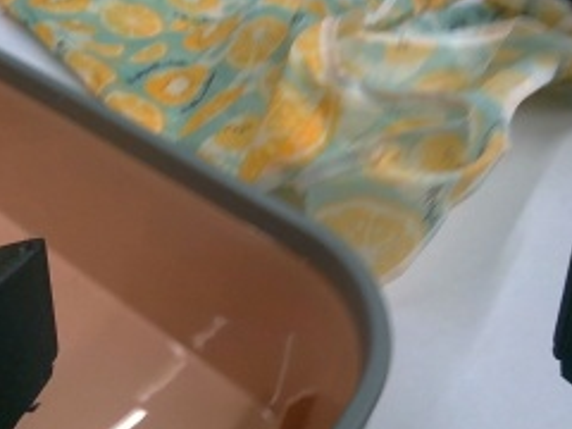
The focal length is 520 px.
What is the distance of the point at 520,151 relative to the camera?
34.4 cm

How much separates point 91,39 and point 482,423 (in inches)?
13.64

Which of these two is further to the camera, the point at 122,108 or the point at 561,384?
the point at 122,108

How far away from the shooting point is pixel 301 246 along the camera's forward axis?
0.466 ft

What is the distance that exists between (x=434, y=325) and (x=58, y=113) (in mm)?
178

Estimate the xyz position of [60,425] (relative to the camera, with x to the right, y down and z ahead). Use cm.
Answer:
(-7.9, 7.4, 17.6)

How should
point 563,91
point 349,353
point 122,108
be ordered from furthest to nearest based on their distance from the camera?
point 563,91, point 122,108, point 349,353

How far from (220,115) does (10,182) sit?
5.44 inches

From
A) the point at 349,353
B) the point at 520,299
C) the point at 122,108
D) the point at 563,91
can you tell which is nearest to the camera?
the point at 349,353

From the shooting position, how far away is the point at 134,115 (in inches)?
11.88

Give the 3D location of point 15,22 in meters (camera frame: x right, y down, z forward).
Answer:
(-0.207, -0.147, 0.385)

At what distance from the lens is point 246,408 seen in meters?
0.191

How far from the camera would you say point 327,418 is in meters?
0.148

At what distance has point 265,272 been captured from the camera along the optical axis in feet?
0.510

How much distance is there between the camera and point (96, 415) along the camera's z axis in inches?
7.11

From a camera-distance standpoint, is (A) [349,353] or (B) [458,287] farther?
(B) [458,287]

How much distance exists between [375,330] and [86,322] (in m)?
0.134

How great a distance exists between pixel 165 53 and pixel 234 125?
0.313 ft

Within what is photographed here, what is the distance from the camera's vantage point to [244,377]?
0.626 ft

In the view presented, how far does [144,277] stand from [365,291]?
0.102m

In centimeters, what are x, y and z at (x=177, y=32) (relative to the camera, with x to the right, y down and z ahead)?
(-8.6, -14.4, 40.5)

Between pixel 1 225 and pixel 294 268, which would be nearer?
pixel 294 268

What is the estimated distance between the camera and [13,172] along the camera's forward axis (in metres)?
0.215
